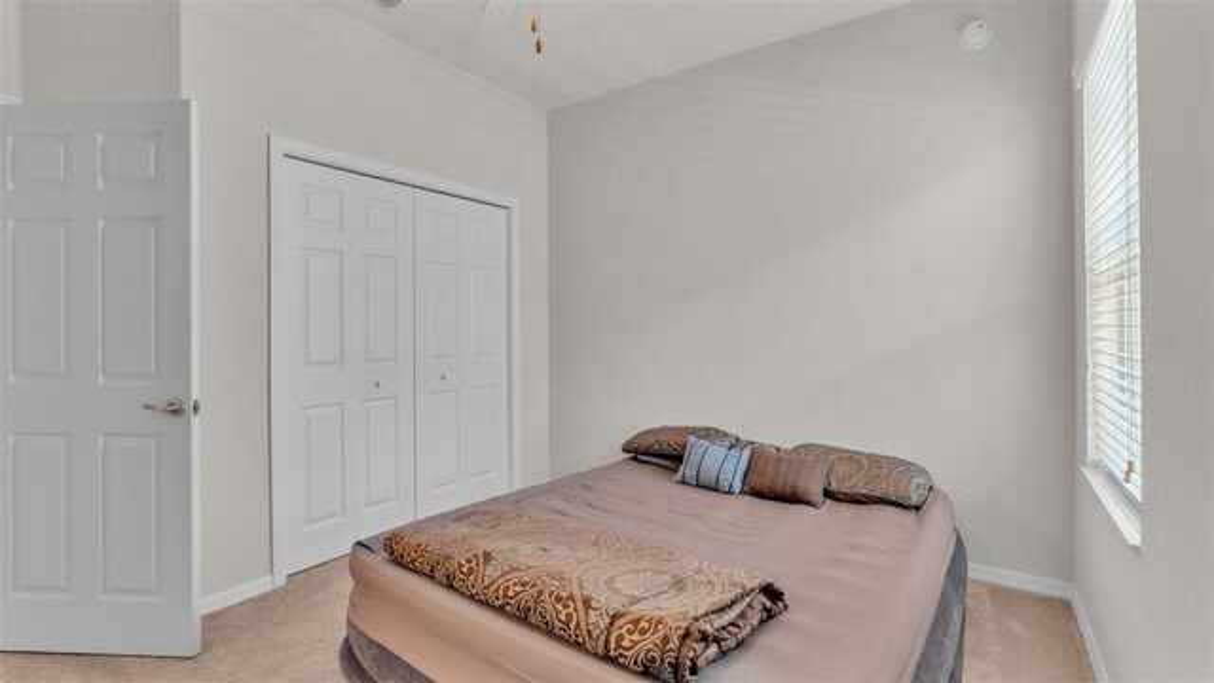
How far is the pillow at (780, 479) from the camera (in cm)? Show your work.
Edge pixels: (747, 469), (826, 485)
Physical span ≈ 34.2 cm
Span in the image = √((826 - 747)² + (485 - 469)²) = 81 px
Focal length ≈ 620 px
Depth = focal length × physical span / span in the image = 620 × 34.2 / 81 = 261.8 cm
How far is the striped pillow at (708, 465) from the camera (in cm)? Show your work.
Edge pixels: (683, 456), (747, 471)
Physical span ≈ 29.6 cm
Span in the image = √((747 - 683)² + (471 - 456)²) = 66 px
Depth = focal length × physical span / span in the image = 620 × 29.6 / 66 = 278.1 cm
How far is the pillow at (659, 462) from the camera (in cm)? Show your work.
Edge pixels: (629, 457), (681, 464)
Physical span ≈ 27.2 cm
Span in the image = √((681 - 629)² + (464 - 457)²) = 52 px
Depth = focal length × physical span / span in the image = 620 × 27.2 / 52 = 324.3 cm
